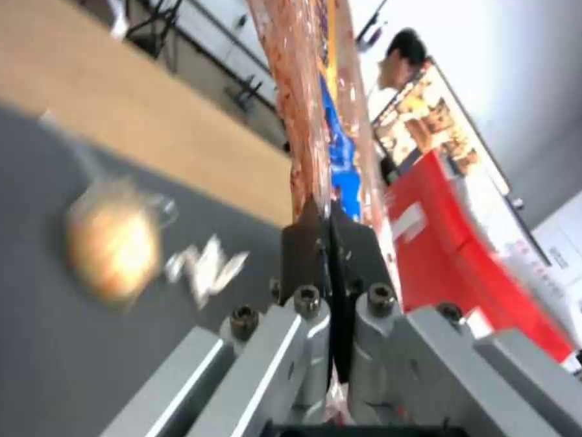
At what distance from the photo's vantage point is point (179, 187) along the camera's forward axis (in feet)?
1.45

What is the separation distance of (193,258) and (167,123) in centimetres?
21.1

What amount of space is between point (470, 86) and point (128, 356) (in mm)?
4297

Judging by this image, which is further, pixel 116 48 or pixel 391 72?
pixel 391 72

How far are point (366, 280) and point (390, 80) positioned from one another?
2255 millimetres

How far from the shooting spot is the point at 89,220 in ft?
0.89

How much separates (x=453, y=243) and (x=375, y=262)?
9.21 inches

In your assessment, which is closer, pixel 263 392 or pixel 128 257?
pixel 263 392

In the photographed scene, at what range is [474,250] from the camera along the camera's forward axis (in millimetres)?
293

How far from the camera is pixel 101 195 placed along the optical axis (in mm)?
287

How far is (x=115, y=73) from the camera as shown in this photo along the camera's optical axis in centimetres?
46.6

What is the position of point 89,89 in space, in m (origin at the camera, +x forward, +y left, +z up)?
(0.409, 0.262, 0.126)

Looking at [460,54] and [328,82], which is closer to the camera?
[328,82]

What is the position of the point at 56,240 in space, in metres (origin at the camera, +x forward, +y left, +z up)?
(0.283, 0.210, -0.015)

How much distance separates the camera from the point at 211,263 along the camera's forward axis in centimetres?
38.0

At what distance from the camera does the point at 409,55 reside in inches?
85.59

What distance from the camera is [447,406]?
71 millimetres

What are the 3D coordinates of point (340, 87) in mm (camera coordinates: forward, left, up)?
(157, -24, 49)

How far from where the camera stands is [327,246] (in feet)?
0.40

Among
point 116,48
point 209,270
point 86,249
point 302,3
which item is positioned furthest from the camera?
point 116,48

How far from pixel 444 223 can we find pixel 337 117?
21.9cm

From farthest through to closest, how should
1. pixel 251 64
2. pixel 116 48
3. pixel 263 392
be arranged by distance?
pixel 251 64 → pixel 116 48 → pixel 263 392

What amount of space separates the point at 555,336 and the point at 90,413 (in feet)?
1.28
